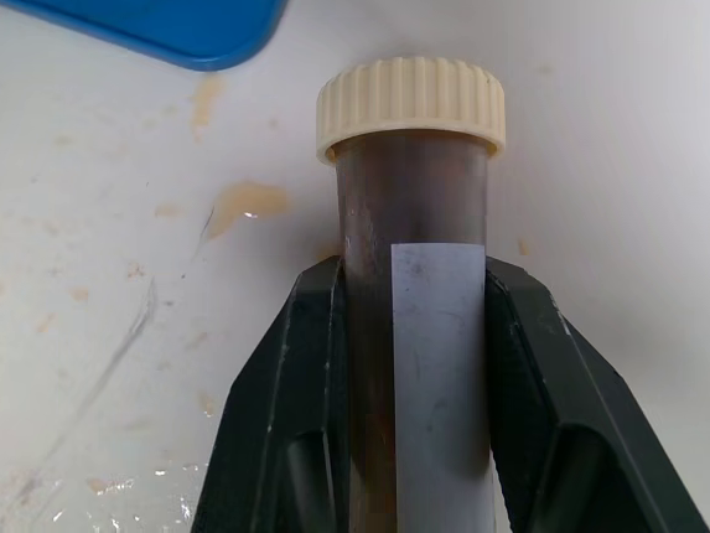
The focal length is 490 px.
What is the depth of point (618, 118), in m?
0.11
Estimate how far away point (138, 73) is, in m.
0.11
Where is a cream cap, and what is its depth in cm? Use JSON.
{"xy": [438, 93], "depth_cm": 7.8}
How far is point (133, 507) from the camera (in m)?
0.10
